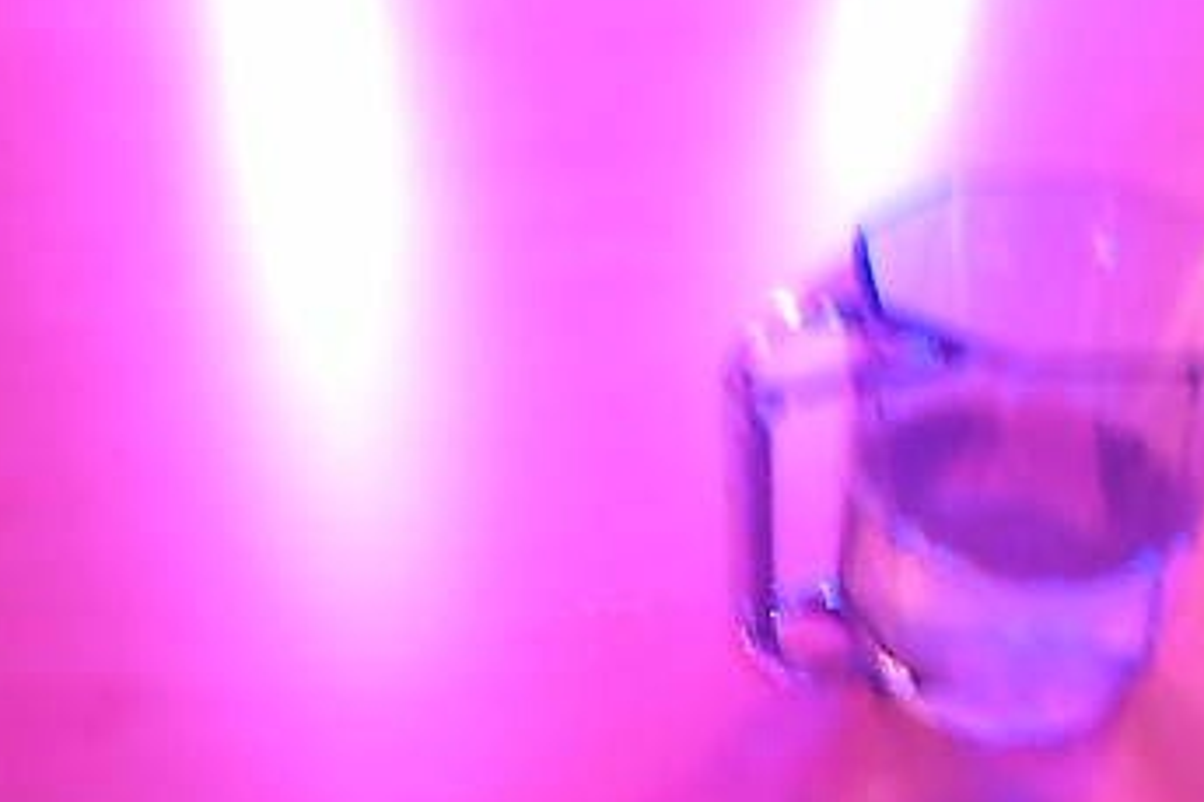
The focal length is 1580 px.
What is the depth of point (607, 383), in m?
0.462
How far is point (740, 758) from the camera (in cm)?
33.7
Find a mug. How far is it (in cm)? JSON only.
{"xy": [1086, 316], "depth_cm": 33.7}
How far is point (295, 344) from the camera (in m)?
0.480
